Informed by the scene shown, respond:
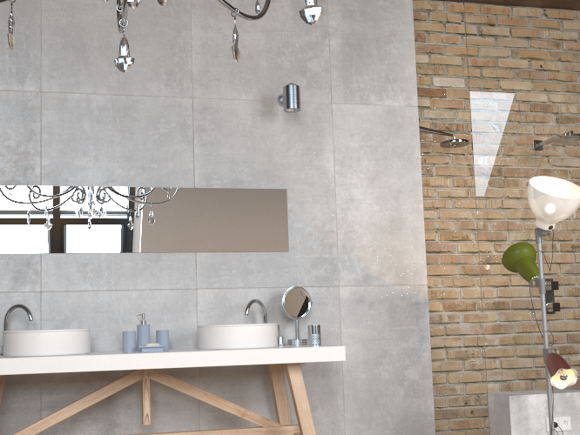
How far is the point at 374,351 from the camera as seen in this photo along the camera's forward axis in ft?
15.3

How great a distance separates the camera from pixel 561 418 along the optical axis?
13.1ft

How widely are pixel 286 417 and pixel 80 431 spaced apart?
3.77 ft

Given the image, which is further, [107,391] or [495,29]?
[495,29]

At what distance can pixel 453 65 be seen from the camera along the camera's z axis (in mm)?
5571

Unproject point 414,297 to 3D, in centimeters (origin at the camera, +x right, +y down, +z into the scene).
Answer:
(76, 49, 478)

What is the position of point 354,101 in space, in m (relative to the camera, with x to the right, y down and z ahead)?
(0.39, -0.72, 4.85)

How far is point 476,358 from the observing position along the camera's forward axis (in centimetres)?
531

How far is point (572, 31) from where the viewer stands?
4.59 meters

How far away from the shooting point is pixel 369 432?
15.0 feet

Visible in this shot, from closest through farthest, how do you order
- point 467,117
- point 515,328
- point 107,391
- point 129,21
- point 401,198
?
point 107,391, point 515,328, point 129,21, point 401,198, point 467,117

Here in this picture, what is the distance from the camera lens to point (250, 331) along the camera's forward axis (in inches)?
157

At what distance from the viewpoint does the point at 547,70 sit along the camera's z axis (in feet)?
14.8

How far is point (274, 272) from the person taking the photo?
455cm

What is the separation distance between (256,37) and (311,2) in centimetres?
247

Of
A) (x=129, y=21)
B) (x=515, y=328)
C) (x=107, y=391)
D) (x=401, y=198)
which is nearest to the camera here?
(x=107, y=391)

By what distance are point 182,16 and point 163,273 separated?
1.54 meters

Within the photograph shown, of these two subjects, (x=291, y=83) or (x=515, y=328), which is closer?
(x=515, y=328)

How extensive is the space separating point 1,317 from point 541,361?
2937mm

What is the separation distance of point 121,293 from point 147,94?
117cm

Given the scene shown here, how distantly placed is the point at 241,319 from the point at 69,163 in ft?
4.36

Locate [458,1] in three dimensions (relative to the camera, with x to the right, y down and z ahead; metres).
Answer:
(1.20, -1.54, 5.64)
